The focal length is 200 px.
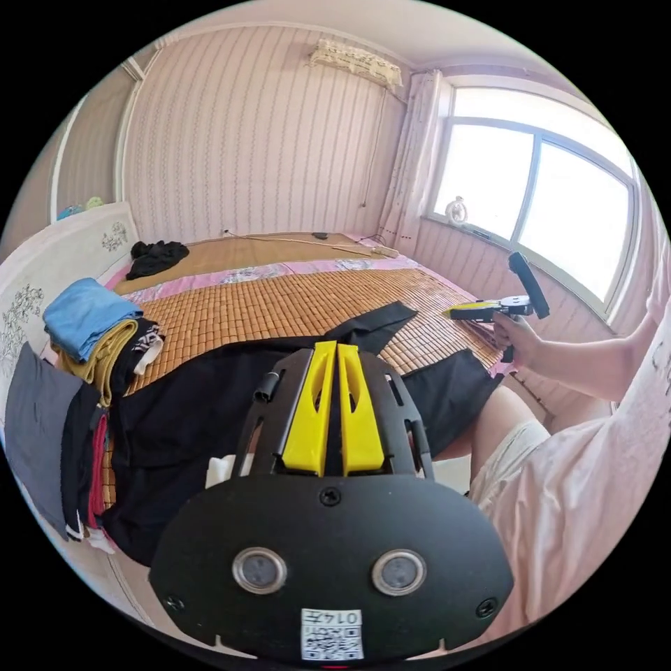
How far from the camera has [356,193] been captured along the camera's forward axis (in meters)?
1.990

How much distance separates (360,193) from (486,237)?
5.041 feet

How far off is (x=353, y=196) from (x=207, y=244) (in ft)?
5.697

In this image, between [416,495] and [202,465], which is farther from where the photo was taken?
[202,465]

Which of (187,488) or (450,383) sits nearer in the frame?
(187,488)

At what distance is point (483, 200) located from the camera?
4.559 feet

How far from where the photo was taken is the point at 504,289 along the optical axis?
4.564 ft

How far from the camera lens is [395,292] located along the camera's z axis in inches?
40.58

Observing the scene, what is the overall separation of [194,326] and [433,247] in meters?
2.358

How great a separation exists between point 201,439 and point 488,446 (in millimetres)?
668

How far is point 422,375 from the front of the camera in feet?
1.825

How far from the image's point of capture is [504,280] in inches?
53.85

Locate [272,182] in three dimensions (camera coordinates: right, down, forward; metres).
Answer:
(-0.665, -1.634, 1.551)

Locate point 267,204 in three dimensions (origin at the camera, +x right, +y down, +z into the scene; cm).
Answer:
(-73.9, -144.6, 168.1)

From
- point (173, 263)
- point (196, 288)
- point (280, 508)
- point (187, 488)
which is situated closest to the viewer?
point (280, 508)

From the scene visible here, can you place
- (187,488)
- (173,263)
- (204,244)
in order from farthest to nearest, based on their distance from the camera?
(204,244), (173,263), (187,488)

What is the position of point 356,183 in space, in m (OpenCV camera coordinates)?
(0.224, -1.913, 1.903)

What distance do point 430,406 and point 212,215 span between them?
229.4 centimetres

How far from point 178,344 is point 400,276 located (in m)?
1.290

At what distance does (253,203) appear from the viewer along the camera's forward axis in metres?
1.603

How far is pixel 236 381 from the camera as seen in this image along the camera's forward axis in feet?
1.437

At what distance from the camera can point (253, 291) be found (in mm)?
842
